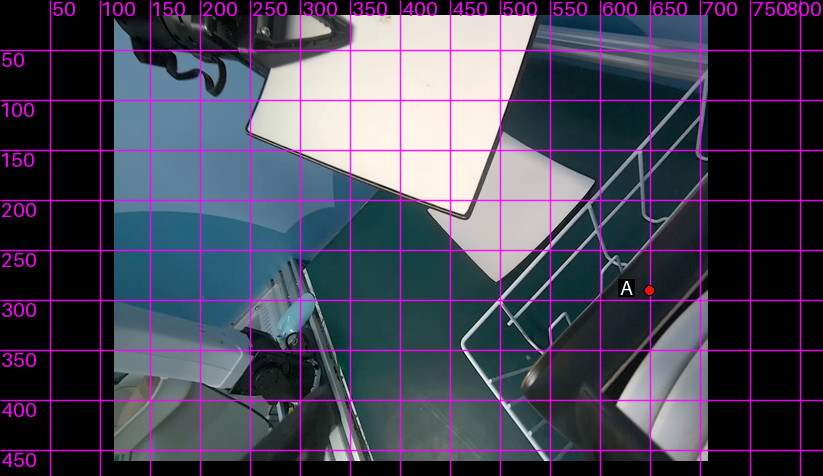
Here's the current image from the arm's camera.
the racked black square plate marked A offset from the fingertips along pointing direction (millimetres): 78
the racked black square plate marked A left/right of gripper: right
